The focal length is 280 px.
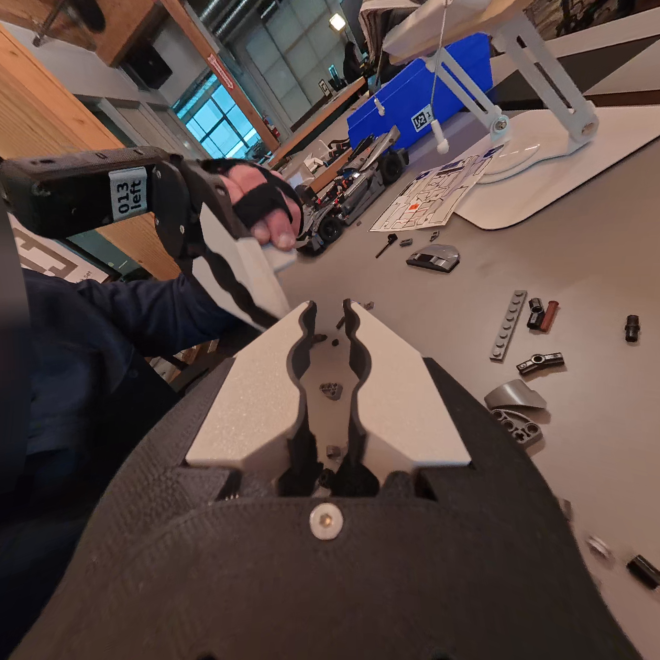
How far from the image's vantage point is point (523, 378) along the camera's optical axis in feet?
0.584

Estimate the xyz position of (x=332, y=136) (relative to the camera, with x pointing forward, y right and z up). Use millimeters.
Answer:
(1335, 11, 934)

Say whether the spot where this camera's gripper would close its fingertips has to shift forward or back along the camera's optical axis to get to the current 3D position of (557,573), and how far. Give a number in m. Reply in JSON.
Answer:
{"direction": "back", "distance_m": 0.106}

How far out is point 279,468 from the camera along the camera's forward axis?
7.1 centimetres

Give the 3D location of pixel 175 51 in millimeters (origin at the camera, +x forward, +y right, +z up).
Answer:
(4384, -2452, 4406)

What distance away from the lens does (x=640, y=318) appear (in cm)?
16.0

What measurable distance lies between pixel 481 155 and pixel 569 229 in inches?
8.18

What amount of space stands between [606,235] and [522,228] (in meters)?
0.066

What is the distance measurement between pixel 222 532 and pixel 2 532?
361mm

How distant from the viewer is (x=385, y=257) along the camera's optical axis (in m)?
0.375

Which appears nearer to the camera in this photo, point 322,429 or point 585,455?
point 585,455

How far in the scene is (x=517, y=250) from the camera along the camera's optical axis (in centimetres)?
24.7

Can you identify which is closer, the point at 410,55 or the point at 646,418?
the point at 646,418

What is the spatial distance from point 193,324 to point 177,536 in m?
0.461

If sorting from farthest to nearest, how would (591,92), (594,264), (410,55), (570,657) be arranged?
(591,92)
(410,55)
(594,264)
(570,657)

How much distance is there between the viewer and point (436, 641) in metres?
0.038

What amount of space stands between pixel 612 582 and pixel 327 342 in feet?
0.869

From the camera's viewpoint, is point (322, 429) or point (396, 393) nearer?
point (396, 393)

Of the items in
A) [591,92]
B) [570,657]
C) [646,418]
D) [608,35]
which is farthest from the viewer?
[608,35]

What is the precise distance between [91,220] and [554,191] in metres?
0.387

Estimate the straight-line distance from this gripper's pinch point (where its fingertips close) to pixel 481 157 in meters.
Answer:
0.363

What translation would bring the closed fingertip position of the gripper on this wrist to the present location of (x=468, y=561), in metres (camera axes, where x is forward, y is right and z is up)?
(-0.108, 0.022, -0.052)

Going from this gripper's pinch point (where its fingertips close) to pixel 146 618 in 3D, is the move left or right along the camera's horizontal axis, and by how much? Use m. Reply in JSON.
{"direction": "left", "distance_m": 0.026}

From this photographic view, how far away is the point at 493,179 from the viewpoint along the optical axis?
32.2cm

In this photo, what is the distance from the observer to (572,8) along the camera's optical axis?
61.43 inches

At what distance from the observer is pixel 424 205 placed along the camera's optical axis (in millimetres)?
395

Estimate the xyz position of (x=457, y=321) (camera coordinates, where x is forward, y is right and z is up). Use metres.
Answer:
(0.237, 0.109, 0.007)
